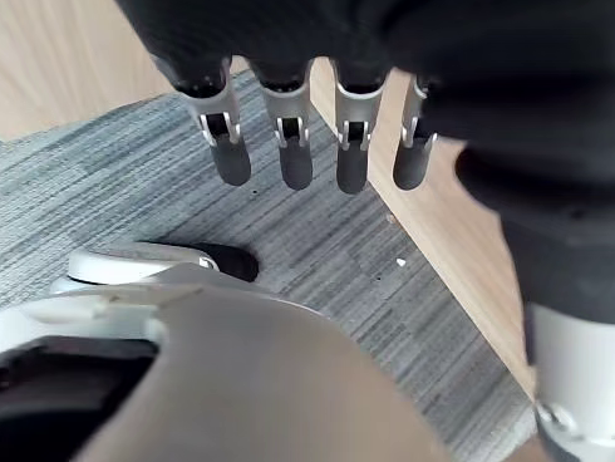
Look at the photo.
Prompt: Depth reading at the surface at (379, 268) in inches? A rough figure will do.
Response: Looks like 27 in.

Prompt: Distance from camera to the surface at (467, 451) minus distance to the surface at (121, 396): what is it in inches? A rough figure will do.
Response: The surface at (467, 451) sits 23 in further back.

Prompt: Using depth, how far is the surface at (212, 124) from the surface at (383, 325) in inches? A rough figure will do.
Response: They're about 24 in apart.

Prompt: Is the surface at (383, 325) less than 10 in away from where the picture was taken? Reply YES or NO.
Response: NO

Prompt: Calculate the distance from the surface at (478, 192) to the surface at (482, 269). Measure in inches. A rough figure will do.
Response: 27 in or so.

